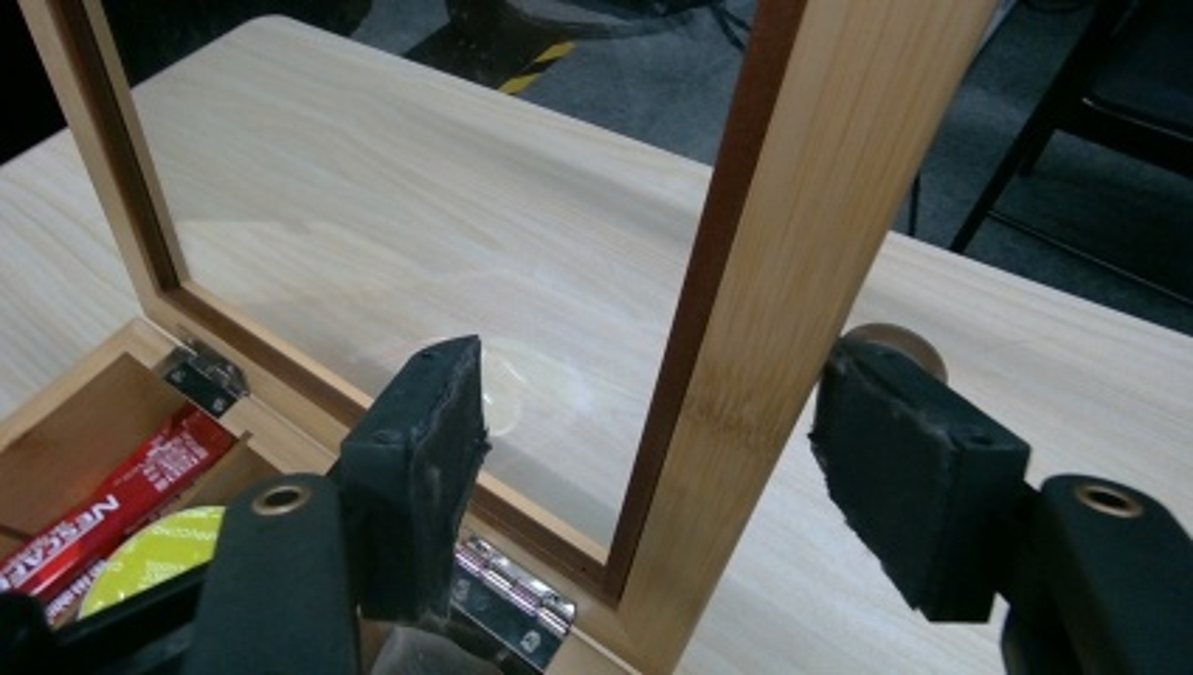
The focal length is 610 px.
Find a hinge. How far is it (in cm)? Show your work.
Position in the image: (502, 597)
Opposite edges: (485, 629), (526, 572)
Span in the image = √((526 − 485)² + (629 − 572)²) = 70 px
Real span ≈ 1.8 cm
Distance = focal length × real span ÷ span in the image = 610 × 1.8 ÷ 70 = 15.7 cm
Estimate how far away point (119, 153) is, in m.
0.185
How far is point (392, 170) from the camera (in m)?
0.351
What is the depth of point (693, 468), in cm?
11.1
